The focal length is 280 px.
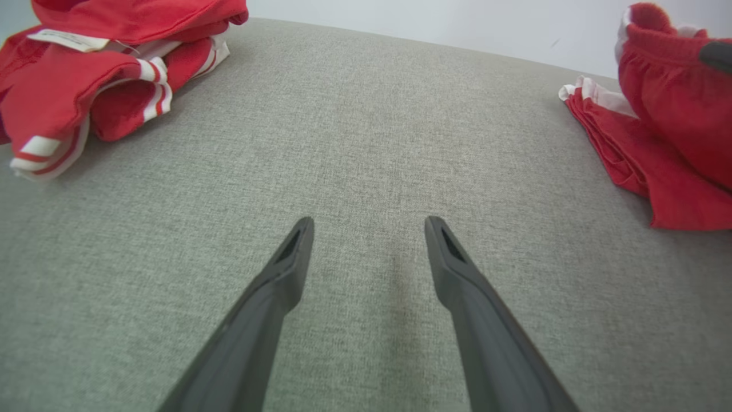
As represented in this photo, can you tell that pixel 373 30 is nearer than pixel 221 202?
No

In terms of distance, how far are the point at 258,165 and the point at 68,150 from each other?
0.104 metres

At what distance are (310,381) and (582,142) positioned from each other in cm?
24.8

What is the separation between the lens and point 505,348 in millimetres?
61

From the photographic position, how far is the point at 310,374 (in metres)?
0.111

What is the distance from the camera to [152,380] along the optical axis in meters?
0.105

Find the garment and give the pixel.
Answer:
[657, 115]

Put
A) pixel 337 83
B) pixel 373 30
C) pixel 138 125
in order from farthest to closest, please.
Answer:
pixel 373 30 > pixel 337 83 > pixel 138 125

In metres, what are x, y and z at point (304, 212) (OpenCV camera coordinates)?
(-0.032, -0.004, 0.148)

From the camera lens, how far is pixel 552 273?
14.0cm

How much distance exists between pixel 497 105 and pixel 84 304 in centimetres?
29.2

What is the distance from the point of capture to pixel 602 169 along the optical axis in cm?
19.2

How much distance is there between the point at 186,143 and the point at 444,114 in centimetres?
17.9

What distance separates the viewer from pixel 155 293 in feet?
0.392

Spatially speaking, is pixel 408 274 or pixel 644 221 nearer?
pixel 408 274

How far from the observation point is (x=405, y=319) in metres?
0.124

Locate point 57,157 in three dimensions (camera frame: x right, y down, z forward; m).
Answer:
(-0.164, -0.033, 0.139)

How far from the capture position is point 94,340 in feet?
0.356
